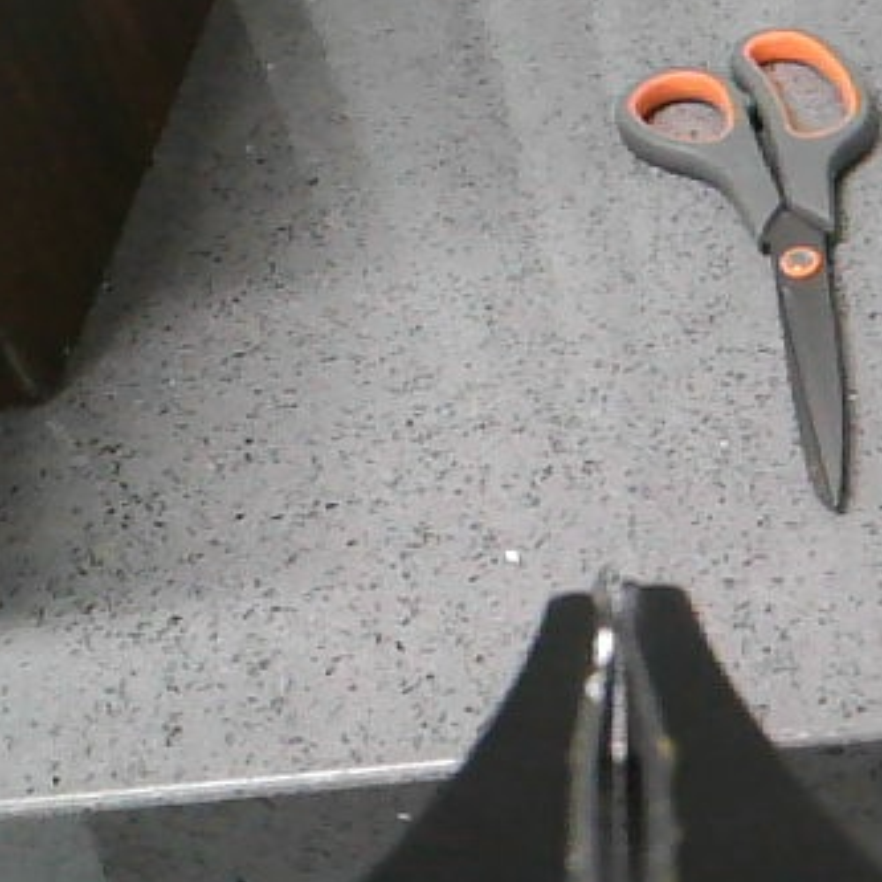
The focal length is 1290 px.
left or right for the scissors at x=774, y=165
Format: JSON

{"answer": "right"}

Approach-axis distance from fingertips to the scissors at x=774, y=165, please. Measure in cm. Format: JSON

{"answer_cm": 28.5}

